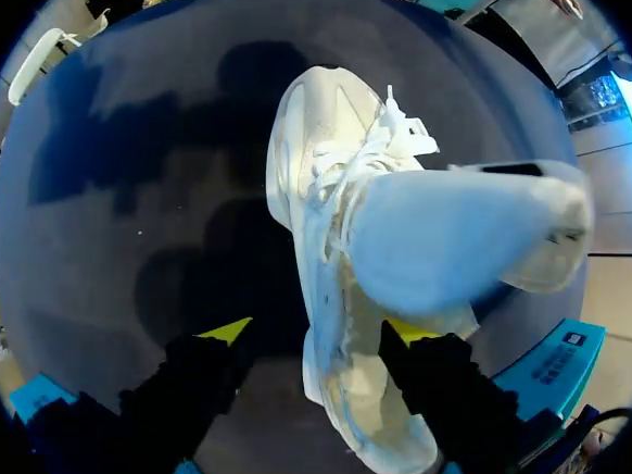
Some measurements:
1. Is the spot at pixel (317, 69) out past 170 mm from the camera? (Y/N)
N
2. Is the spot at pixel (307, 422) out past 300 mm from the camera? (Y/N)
N
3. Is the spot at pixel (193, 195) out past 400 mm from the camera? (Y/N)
N
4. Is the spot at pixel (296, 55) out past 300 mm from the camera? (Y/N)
N
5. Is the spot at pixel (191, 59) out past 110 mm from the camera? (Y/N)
Y
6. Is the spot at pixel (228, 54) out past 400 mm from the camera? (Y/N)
N
